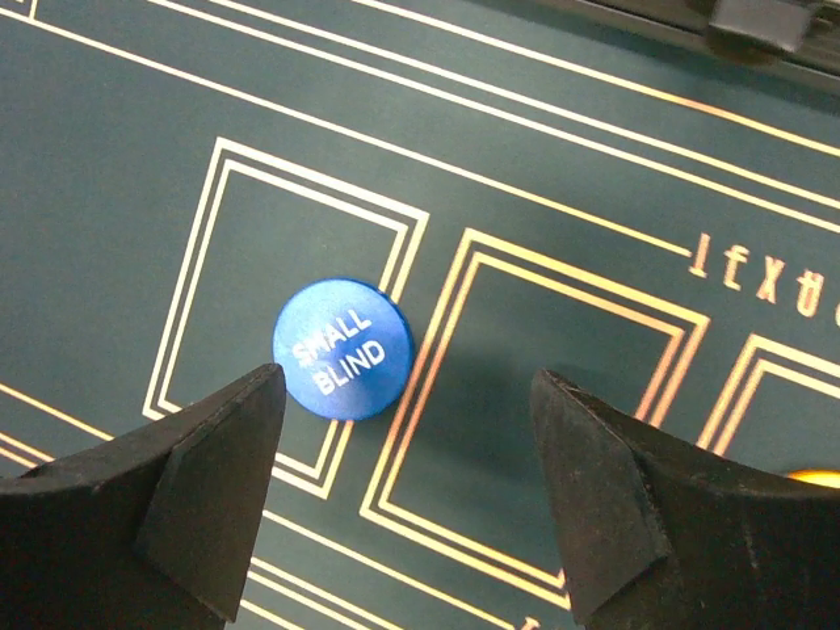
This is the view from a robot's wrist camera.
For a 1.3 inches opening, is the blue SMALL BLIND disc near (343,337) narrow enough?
No.
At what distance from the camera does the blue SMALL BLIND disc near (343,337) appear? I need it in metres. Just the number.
0.174
